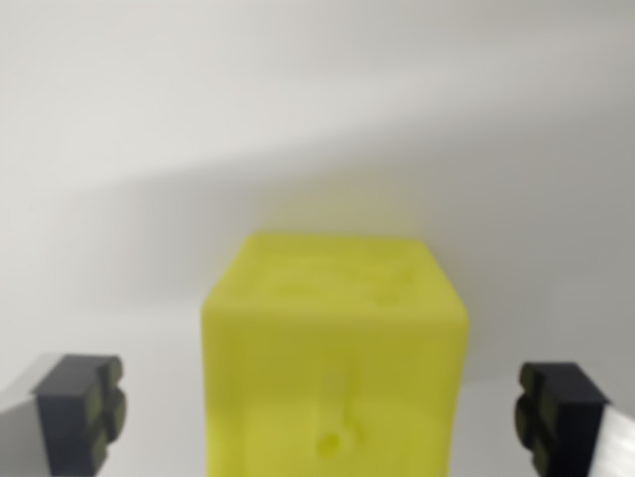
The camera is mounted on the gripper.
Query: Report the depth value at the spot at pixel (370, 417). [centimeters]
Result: Maybe 10.5 centimeters.
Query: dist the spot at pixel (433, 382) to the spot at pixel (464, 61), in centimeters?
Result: The distance is about 8.3 centimeters.
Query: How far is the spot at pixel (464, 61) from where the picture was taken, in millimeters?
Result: Approximately 133 millimeters.
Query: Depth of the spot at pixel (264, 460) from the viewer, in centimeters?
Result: 10.7 centimeters or so.
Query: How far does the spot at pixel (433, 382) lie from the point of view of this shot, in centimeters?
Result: 10.2 centimeters from the camera.
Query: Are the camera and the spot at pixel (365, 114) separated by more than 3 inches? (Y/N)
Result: Y
